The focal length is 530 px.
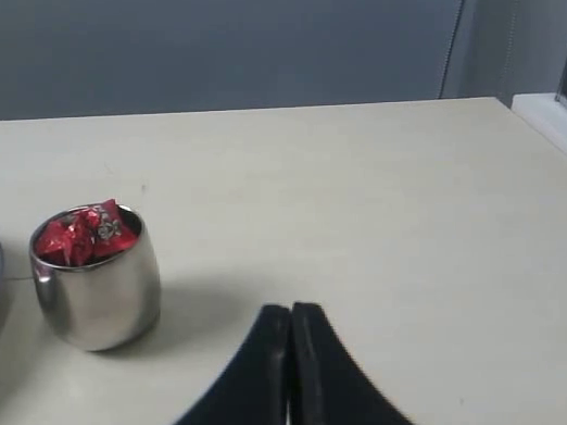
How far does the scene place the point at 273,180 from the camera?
53.0 centimetres

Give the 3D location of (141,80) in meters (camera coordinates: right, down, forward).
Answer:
(-0.242, -0.225, 0.917)

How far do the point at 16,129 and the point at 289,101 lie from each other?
0.491m

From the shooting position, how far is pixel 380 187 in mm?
519

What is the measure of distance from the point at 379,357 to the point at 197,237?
0.610 feet

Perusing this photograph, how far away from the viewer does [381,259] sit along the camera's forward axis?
43.1 cm

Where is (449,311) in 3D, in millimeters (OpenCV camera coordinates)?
(118, 70, 383)

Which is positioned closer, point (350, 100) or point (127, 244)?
point (127, 244)

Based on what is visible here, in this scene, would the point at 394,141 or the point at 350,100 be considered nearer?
the point at 394,141

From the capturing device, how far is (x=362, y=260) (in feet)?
1.410

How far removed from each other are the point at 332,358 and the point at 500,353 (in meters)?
0.300

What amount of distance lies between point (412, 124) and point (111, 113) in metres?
0.550

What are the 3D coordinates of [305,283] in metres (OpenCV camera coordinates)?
(0.017, 0.054, 0.408)

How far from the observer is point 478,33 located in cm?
99.7

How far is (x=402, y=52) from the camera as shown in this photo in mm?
974

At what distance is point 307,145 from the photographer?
595 mm

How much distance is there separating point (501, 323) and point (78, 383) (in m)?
0.280

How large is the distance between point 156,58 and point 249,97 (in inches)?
6.77

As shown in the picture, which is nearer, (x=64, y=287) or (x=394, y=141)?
(x=64, y=287)

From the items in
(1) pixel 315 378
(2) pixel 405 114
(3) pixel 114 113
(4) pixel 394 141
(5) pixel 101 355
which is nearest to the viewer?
(1) pixel 315 378

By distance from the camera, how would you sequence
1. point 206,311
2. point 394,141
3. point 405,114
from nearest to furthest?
point 206,311
point 394,141
point 405,114

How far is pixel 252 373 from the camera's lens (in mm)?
86

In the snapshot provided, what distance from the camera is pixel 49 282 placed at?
318 millimetres
